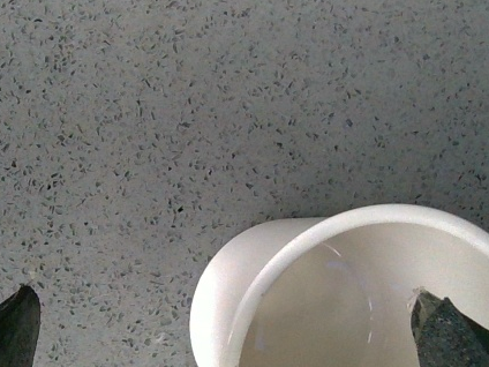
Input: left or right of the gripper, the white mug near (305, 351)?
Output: Right
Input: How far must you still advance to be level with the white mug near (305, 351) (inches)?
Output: Around 2.4in
